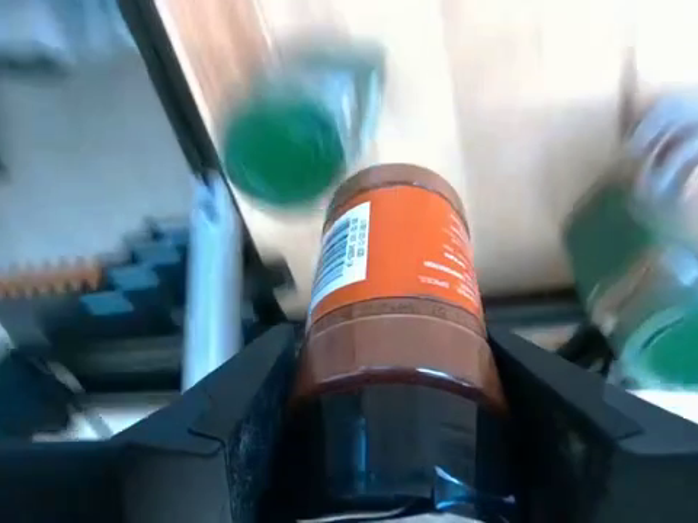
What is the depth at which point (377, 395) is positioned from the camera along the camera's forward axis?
81mm

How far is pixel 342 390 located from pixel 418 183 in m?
0.07

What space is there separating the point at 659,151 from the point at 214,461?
234mm

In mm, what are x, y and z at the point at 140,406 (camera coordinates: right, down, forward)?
(-198, 137, 440)

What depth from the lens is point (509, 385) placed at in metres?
0.09

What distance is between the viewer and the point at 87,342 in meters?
0.41

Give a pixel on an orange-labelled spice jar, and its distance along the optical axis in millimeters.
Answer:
(394, 291), 99 millimeters

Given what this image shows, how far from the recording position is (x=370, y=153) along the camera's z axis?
266mm

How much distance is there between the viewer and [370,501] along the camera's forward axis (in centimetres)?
6.4

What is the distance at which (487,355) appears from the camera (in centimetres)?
9.1

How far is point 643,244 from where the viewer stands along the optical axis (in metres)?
0.20

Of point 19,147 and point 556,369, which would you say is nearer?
point 556,369

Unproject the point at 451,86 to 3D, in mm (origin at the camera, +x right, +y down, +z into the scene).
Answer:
(52, -89, 239)

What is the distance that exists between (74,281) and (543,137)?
35.6 centimetres

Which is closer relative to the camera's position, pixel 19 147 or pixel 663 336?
pixel 663 336

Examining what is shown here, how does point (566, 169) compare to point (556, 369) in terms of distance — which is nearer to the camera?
point (556, 369)

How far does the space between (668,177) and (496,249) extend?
0.10 meters

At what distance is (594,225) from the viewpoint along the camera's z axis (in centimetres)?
23.8
